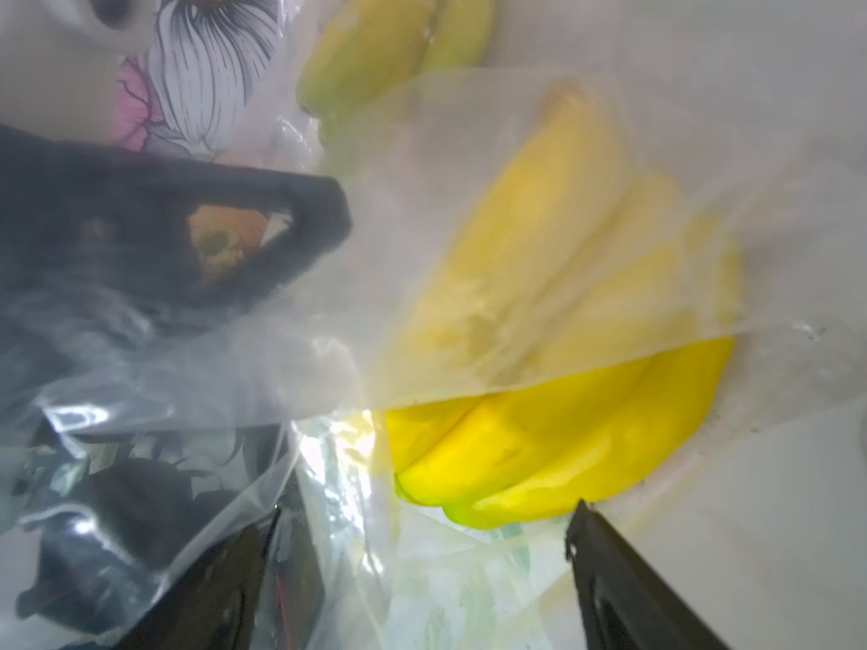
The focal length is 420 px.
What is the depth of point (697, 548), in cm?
14.0
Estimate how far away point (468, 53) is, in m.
0.228
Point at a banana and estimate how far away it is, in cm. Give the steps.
Position in the image: (658, 416)
Edges: (495, 527), (727, 361)
Apparent size = sqrt((727 - 495)^2 + (527 - 361)^2) = 285 px
Real size: about 9.5 cm
Distance from the camera = focal length * real size / apparent size = 420 * 9.5 / 285 = 14.0 cm
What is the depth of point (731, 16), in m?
0.154
